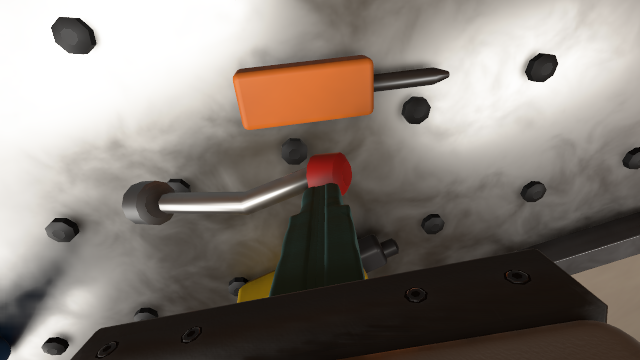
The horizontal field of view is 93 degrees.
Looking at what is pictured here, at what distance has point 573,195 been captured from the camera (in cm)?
39.7

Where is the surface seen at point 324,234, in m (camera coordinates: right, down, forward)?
(0.002, 0.022, 0.123)

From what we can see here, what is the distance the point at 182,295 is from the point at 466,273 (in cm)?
41.1

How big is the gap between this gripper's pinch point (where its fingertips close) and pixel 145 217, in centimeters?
14.6

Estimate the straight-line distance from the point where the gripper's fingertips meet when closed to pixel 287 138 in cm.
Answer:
14.2

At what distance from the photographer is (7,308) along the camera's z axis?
370 mm

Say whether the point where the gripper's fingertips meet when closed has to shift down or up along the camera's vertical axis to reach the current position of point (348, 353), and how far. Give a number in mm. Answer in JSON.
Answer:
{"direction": "down", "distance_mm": 18}

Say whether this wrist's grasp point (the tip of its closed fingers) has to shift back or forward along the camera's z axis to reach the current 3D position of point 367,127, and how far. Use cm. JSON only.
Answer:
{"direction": "forward", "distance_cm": 13.0}

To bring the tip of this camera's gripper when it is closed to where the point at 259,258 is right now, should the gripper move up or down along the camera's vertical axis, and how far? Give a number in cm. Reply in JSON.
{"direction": "down", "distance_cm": 8.4}

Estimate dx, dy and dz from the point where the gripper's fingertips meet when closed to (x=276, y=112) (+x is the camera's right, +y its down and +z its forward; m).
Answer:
(-0.041, -0.073, 0.081)

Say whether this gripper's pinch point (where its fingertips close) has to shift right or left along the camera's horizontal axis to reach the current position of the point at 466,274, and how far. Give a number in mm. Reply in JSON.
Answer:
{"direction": "right", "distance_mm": 29}

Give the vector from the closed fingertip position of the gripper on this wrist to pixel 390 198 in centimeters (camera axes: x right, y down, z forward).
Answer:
(8.1, 0.8, 17.8)

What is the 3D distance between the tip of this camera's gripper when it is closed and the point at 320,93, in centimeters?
11.8

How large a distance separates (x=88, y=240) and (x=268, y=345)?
373 millimetres

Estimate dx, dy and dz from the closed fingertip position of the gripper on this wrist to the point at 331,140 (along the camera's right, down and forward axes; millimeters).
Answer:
(9, -55, 132)

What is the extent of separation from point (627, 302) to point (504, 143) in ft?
9.158

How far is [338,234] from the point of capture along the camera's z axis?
4.66 inches

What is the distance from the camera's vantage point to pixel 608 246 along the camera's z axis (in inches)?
15.80

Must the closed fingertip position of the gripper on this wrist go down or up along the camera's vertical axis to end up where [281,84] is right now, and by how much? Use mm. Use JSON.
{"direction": "up", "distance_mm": 94}

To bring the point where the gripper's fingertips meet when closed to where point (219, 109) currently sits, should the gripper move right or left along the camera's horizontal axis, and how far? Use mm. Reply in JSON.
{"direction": "left", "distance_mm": 98}
